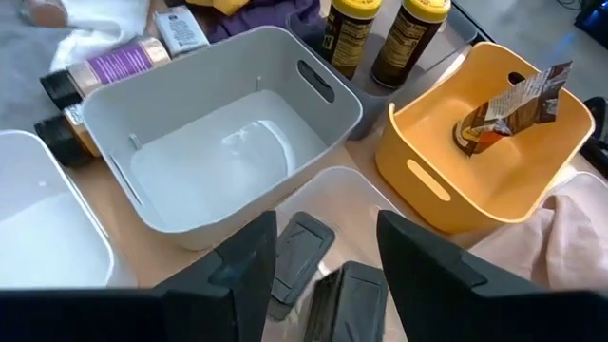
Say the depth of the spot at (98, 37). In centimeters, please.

32.4

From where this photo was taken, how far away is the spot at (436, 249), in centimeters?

7.3

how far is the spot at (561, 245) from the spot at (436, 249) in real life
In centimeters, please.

27.6

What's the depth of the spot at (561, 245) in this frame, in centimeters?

26.4

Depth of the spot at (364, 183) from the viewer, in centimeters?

24.4

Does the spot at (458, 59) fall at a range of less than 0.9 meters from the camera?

yep

